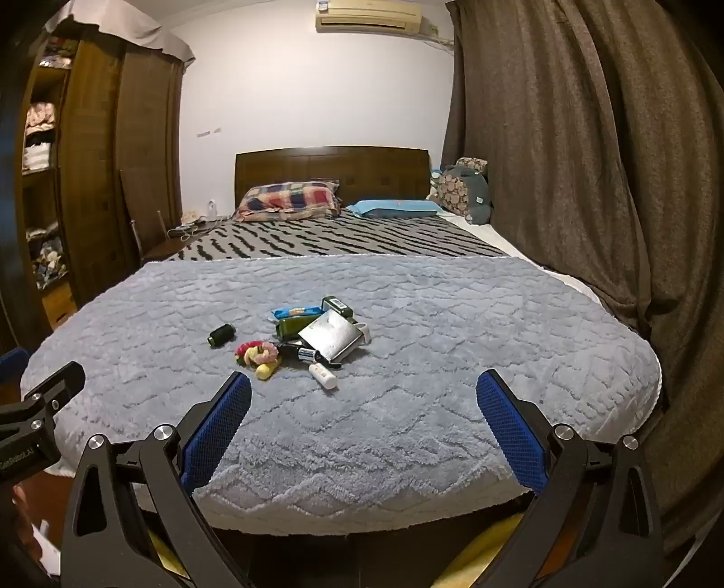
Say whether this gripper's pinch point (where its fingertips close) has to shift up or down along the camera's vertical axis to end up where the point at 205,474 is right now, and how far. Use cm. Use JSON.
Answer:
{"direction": "down", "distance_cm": 1.8}

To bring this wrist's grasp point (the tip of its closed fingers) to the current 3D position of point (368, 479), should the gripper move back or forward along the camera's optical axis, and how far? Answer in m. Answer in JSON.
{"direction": "forward", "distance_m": 0.130}

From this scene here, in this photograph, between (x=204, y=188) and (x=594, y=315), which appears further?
(x=204, y=188)

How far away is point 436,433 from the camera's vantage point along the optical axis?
290 mm

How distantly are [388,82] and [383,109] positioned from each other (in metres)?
0.247

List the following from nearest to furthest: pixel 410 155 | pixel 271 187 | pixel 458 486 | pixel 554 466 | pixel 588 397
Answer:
pixel 554 466, pixel 458 486, pixel 588 397, pixel 271 187, pixel 410 155

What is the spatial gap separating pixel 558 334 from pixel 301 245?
0.928m

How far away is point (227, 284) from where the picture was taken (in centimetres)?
68.3

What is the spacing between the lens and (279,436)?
0.281m

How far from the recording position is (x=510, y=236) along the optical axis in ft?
3.960

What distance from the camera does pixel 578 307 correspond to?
1.807 ft

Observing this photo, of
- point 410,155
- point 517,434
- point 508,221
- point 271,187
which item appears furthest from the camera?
point 410,155

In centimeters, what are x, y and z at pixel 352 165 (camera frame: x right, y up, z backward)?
(-6.5, 97.1, -189.1)

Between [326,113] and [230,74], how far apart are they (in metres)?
0.908

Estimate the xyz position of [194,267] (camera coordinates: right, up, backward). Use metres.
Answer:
(-0.546, 0.100, -0.797)

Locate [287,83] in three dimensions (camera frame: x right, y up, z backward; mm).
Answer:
(-557, 1618, -1603)

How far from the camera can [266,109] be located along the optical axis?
1.676 m

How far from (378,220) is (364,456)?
1.450m

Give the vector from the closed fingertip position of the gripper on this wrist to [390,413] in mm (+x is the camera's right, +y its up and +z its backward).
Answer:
(34, -103, -184)

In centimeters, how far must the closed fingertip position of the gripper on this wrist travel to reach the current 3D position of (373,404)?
21.9

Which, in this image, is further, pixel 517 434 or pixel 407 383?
pixel 407 383

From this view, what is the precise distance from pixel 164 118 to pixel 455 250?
2.275 metres

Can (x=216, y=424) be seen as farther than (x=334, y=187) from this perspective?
No

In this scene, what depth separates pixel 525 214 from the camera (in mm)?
1075

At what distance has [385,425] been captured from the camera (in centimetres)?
29.8

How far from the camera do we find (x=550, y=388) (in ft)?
1.084

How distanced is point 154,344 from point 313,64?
7.182ft
